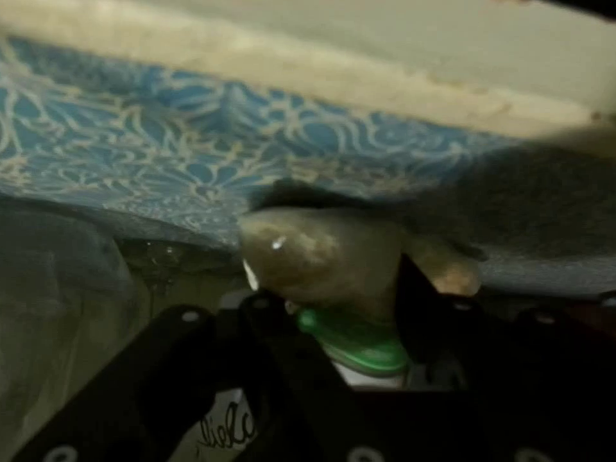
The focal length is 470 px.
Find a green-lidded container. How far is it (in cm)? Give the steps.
Pixel: (360, 344)
Edge pixels: (345, 366), (359, 317)
Size in pixels = √((359 − 345)² + (366 − 317)²) = 51 px
True size ≈ 1.6 cm
Depth = focal length × true size / size in pixels = 470 × 1.6 / 51 = 14.7 cm
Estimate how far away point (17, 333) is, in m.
0.166
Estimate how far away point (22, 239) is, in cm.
16.3
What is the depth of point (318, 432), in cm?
7.3
